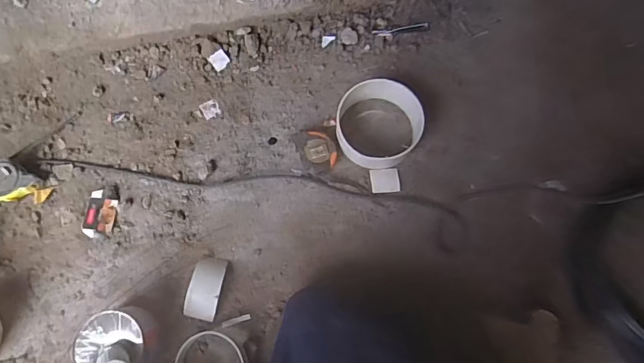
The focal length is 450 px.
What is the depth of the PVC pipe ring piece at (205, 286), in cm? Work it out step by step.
Endpoints: (213, 257), (197, 319)
Real size ≈ 10.4 cm
Size in pixels = sqrt((213 - 197)^2 + (319 - 257)^2) = 64 px
Depth = focal length * real size / size in pixels = 450 * 10.4 / 64 = 73.1 cm
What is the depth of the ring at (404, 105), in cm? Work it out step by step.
Endpoints: (380, 78), (380, 169)
Real size ≈ 15.5 cm
Size in pixels = 169 - 78 = 91 px
Depth = focal length * real size / size in pixels = 450 * 15.5 / 91 = 76.6 cm
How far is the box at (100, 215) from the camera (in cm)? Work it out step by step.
Endpoints: (109, 186), (94, 238)
Real size ≈ 9.4 cm
Size in pixels = sqrt((109 - 94)^2 + (238 - 186)^2) = 54 px
Depth = focal length * real size / size in pixels = 450 * 9.4 / 54 = 78.3 cm
